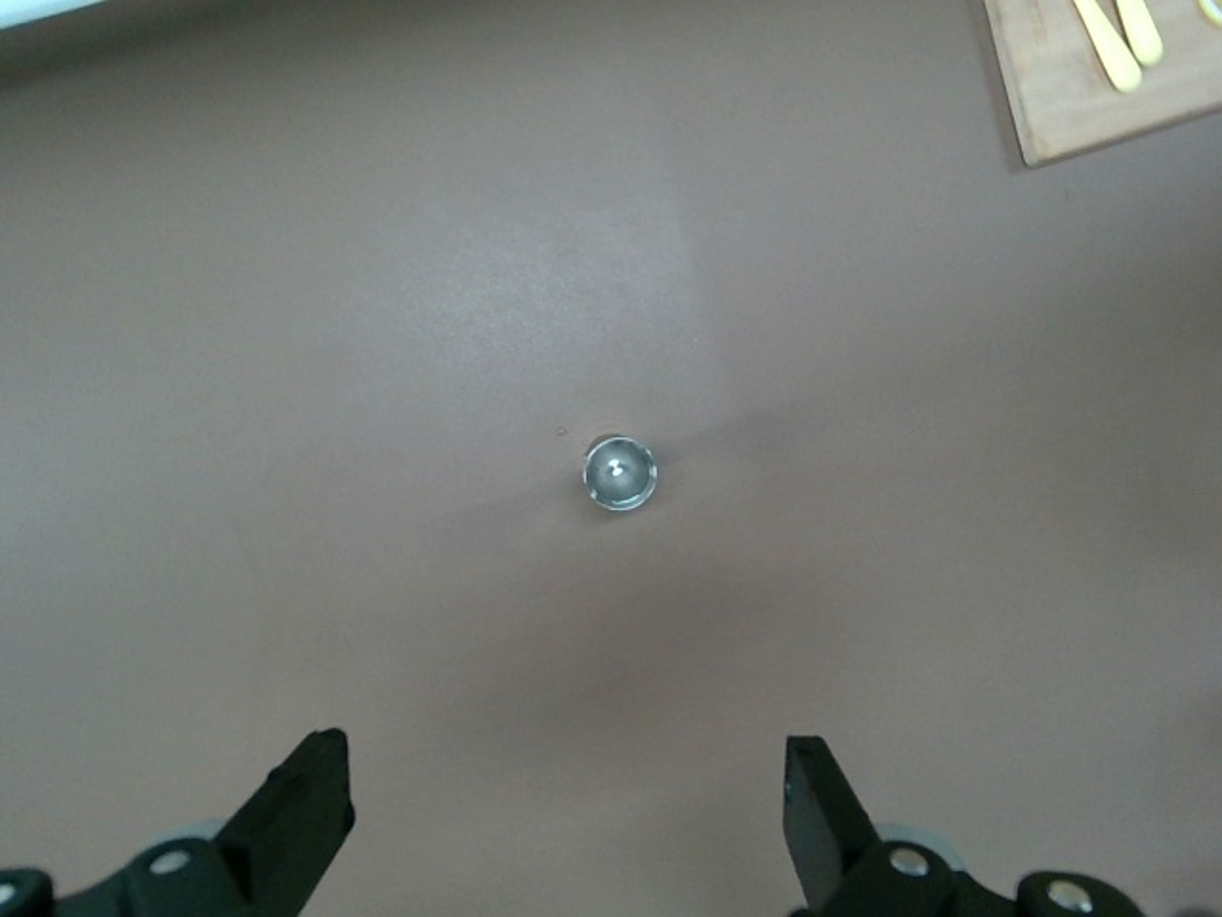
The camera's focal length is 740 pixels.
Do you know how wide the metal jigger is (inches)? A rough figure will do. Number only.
2
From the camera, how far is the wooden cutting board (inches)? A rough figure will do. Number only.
22
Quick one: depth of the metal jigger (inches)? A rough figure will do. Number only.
23
